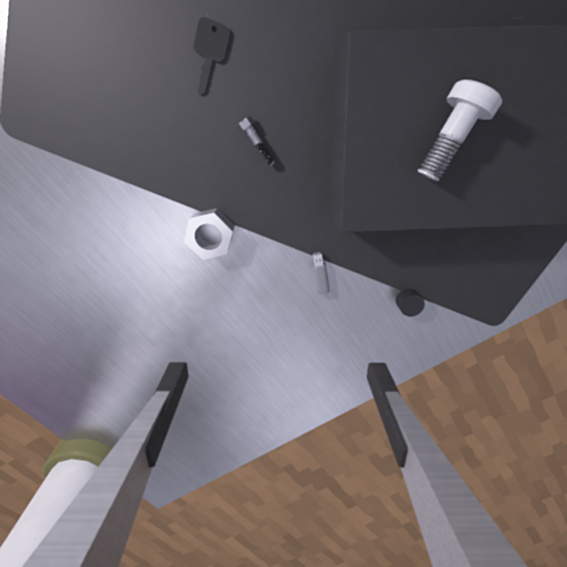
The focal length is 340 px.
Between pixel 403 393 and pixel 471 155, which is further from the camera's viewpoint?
pixel 403 393

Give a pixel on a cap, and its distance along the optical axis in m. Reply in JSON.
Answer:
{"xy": [410, 303], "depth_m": 0.337}

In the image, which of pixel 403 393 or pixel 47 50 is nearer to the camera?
pixel 47 50

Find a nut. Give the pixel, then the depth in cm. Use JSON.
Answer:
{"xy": [199, 242], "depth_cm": 30.9}

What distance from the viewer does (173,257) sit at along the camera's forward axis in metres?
0.328

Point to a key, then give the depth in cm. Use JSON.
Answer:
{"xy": [210, 47], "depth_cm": 25.6}

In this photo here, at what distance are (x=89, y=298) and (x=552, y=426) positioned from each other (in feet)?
5.827

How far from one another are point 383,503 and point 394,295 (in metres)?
1.631

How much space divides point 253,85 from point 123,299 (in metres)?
0.235

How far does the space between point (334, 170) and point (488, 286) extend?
206 mm

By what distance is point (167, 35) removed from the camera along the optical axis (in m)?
0.255

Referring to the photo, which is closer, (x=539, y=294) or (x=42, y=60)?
(x=42, y=60)

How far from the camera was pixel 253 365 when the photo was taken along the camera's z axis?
384 millimetres

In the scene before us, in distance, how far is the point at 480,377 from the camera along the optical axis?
128.2 centimetres

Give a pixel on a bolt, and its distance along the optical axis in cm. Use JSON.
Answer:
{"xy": [460, 123], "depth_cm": 21.3}

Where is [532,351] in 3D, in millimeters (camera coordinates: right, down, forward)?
(909, 250, 1239)

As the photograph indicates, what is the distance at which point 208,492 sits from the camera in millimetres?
1516

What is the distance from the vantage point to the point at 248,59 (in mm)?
262

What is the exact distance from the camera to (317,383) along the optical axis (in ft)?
1.301

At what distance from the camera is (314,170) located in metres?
0.297

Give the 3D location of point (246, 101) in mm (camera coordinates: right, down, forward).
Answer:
(-30, -147, 274)

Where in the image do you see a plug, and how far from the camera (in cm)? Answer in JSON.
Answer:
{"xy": [320, 274], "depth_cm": 32.7}
